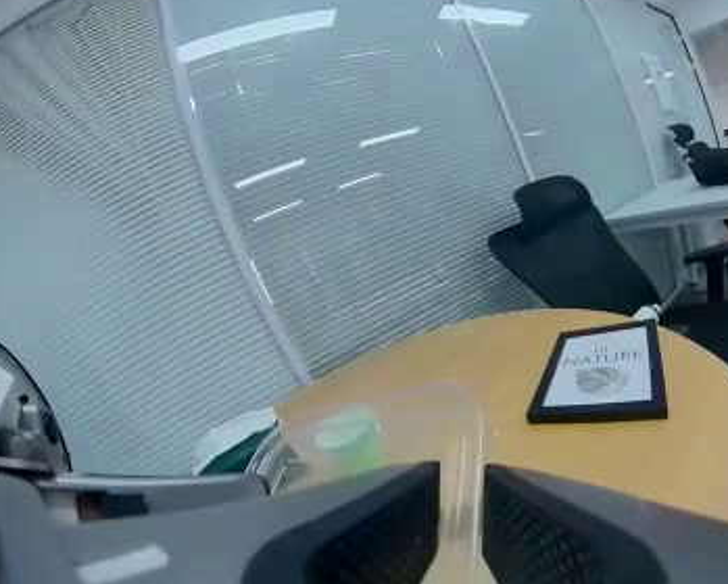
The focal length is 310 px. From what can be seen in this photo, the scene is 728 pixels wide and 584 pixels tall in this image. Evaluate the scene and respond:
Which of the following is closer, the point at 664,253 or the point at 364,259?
the point at 364,259

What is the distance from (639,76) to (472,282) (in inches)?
82.14

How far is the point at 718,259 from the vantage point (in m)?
0.577

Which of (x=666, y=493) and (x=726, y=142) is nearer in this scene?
(x=666, y=493)

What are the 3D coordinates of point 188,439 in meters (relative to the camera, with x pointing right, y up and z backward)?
(-0.539, -0.416, -0.883)

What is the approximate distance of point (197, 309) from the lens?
2.975 ft

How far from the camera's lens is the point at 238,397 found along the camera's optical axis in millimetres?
923

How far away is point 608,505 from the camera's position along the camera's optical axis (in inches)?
2.09

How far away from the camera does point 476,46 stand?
3.618 ft

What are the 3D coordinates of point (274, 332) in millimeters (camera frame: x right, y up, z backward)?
(-266, -117, -954)

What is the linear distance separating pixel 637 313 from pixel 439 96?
1078mm

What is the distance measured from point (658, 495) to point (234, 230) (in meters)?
1.045

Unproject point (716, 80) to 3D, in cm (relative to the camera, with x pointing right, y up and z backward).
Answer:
(359.9, 254.7, -169.8)

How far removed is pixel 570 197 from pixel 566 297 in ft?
1.220

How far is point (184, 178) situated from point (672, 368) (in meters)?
1.174

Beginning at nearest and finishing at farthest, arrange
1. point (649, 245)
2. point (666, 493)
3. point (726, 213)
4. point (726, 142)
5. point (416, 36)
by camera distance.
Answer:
point (666, 493), point (726, 213), point (416, 36), point (649, 245), point (726, 142)

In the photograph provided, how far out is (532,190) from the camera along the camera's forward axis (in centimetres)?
92.7

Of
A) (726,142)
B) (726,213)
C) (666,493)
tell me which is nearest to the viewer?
(666,493)

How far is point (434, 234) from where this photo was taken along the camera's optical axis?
1.061 metres

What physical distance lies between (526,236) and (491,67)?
0.791 m

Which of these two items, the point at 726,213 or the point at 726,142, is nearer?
the point at 726,213

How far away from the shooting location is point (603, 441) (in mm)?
219

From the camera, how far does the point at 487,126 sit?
1.109m
